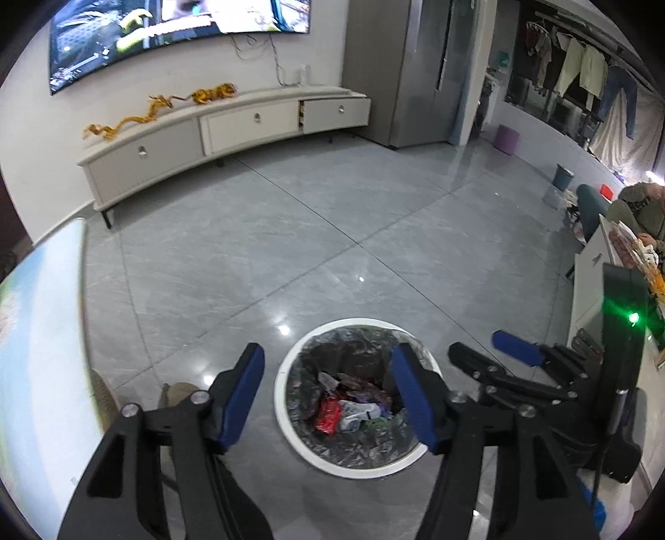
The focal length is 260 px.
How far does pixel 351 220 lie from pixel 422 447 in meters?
0.875

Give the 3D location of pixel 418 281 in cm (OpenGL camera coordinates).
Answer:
(29.8, -0.6, -81.9)

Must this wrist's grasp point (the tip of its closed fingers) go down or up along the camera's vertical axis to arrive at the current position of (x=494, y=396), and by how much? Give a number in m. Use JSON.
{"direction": "down", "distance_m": 0.027}

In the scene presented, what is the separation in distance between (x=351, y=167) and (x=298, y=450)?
1.406m

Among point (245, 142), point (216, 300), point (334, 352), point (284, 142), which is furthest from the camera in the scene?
point (284, 142)

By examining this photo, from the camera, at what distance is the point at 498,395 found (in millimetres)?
104

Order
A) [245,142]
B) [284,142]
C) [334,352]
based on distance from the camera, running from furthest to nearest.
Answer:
[284,142] → [245,142] → [334,352]

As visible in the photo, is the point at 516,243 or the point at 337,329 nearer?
the point at 337,329

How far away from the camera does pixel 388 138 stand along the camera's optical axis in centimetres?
157.6

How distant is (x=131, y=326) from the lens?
0.610 meters

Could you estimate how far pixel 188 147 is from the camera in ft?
3.237

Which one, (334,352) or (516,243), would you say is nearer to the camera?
(334,352)

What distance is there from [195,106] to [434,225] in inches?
52.70

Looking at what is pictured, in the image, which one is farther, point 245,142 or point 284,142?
point 284,142

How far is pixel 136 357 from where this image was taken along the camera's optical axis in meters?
0.550

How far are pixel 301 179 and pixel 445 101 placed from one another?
5.000 ft

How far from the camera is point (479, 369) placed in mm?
141

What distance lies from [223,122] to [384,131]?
3.613 feet

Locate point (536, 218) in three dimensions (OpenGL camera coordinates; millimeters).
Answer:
(1470, 434, -1324)

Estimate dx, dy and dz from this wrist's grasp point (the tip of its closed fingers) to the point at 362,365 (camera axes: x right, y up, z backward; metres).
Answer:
(0.054, -0.104, -0.266)

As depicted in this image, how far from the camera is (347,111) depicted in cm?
141.3

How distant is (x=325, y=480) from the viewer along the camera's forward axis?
423mm

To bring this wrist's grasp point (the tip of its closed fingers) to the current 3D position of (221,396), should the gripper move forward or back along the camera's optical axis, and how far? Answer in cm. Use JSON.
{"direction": "back", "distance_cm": 5.0}

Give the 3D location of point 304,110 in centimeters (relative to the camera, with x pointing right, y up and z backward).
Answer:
(-14.4, 98.0, -123.8)

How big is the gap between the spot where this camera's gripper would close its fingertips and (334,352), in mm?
256

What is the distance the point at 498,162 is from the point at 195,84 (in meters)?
2.747

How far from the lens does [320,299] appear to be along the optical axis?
0.739m
